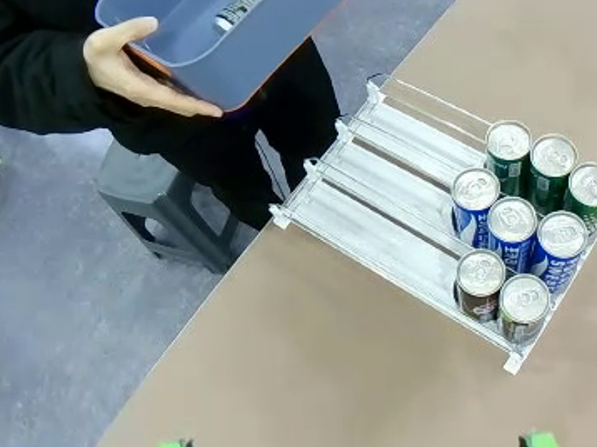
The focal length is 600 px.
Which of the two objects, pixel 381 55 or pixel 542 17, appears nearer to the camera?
pixel 542 17

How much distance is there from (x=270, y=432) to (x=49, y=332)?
1488 millimetres

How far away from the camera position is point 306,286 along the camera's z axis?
0.779m

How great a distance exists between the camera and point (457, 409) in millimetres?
663

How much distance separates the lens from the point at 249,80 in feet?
1.976

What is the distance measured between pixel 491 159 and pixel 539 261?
0.415 feet

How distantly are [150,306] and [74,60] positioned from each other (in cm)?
135.2

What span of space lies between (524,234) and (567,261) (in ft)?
0.173

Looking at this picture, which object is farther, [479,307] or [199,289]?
[199,289]

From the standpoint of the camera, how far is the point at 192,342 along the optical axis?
2.607 ft

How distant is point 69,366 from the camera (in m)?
1.871

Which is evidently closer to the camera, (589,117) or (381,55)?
(589,117)

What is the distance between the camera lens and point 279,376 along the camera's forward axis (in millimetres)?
742

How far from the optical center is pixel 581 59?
0.793m

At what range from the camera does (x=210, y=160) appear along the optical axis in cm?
105.0

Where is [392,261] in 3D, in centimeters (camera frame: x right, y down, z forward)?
(11.9, 4.7, 75.3)

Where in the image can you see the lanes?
[372, 182]

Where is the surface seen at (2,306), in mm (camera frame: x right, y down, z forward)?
(-1114, 290, 2044)
